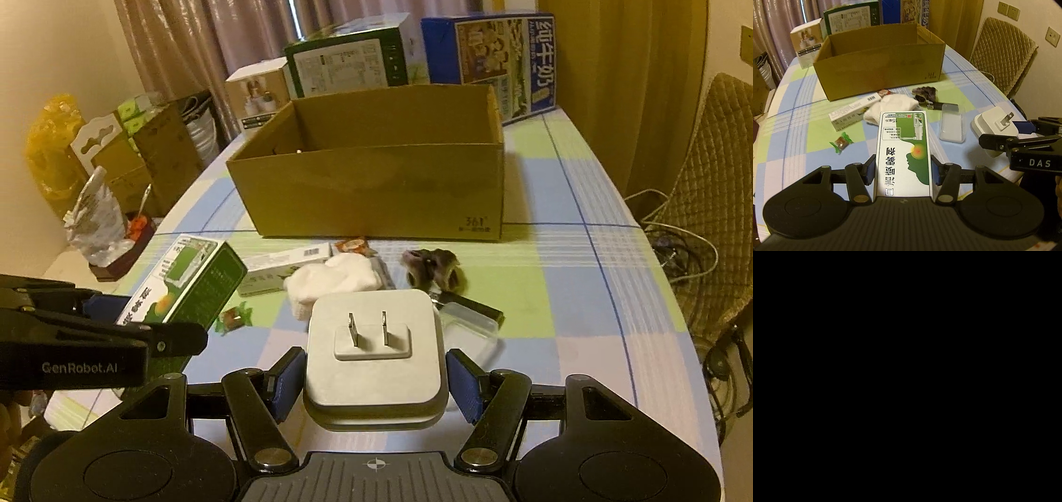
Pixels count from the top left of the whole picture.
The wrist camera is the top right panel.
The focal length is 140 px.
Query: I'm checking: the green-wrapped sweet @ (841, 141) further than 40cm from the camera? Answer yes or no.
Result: No.
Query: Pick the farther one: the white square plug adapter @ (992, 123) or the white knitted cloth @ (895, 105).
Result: the white knitted cloth
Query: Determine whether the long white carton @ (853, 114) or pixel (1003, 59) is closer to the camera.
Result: That's the long white carton @ (853, 114).
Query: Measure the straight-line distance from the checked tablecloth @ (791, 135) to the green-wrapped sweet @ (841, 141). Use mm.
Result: roughly 170mm
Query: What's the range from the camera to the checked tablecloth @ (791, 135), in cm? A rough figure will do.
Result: About 30cm from the camera.
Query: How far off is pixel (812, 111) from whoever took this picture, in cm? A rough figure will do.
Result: Depth: 35cm.
